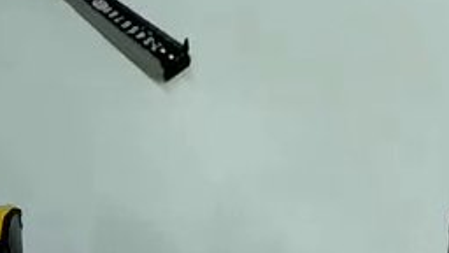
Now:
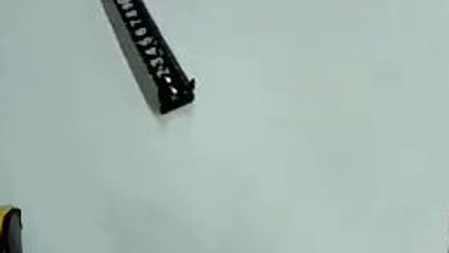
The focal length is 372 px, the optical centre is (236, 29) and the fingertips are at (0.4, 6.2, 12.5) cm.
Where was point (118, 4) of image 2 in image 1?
[98, 10]
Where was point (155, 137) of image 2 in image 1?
[160, 102]
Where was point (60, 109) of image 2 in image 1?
[66, 102]
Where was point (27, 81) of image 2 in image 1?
[27, 90]
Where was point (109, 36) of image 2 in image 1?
[95, 36]
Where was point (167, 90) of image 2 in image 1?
[166, 58]
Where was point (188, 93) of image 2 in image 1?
[184, 55]
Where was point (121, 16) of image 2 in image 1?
[105, 18]
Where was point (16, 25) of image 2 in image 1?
[5, 51]
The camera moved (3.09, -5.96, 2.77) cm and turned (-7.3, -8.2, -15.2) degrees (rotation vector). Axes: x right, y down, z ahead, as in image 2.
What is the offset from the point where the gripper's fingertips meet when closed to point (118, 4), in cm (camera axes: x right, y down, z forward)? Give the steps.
Match in image 1: (98, 10)
Lens distortion: small
Without the rotation = (98, 10) rotated by (7.3, 8.2, 15.2) degrees = (169, -64)
Disparity in y = -64 - 4 = -68 px
Pixels from centre = -64 - 29 = -93 px
Depth = (focal length · move down - pixels from centre · move ahead) / disparity = (372 · (-5.96) - (-93) · 2.77) / (-68) = (-2217.12 - (-257.61)) / (-68) = -1959.51 / (-68) = 28.8 cm
Right of the camera ≈ -9.5 cm
Down from the camera ≈ -2.0 cm
Offset = (right, down, depth) - fingertips = (-9.5, -2.0, 28.8) - (0.4, 6.2, 12.5) = (-9.9, -8.2, 16.3) cm
Would the fingertips close on that exact spot? no
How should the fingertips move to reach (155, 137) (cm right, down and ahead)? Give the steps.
Match in image 1: (160, 102)
Lens distortion: small
Without the rotation = (160, 102) rotated by (7.3, 8.2, 15.2) degrees = (205, 38)
Disparity in y = 38 - 137 = -99 px
Pixels from centre = 38 - 29 = 9 px
Depth = (focal length · move down - pixels from centre · move ahead) / disparity = (372 · (-5.96) - 9 · 2.77) / (-99) = (-2217.12 - 24.93) / (-99) = -2242.05 / (-99) = 22.6 cm
Right of the camera ≈ -5.2 cm
Down from the camera ≈ 6.9 cm
Offset = (right, down, depth) - fingertips = (-5.2, 6.9, 22.6) - (0.4, 6.2, 12.5) = (-5.6, 0.7, 10.1) cm
Would the fingertips close on that exact spot? no
